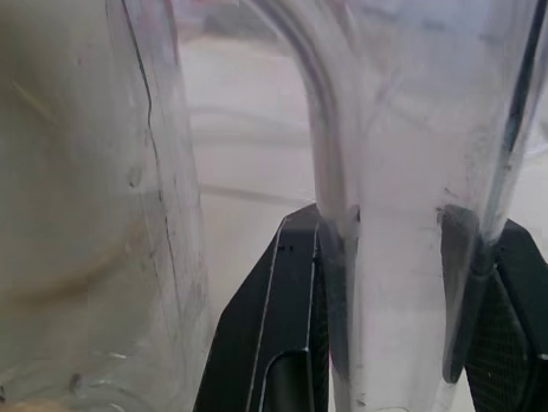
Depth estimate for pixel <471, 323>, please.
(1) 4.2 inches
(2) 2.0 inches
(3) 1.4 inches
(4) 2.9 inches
(4) 2.9 inches
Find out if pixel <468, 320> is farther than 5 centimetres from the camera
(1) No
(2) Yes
(2) Yes
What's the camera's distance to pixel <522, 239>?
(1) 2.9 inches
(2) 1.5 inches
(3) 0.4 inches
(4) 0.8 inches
(1) 2.9 inches
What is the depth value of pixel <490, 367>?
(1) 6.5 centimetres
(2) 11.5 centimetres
(1) 6.5 centimetres
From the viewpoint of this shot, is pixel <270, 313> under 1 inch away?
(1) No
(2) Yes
(1) No
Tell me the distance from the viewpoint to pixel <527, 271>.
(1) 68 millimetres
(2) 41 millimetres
(1) 68 millimetres
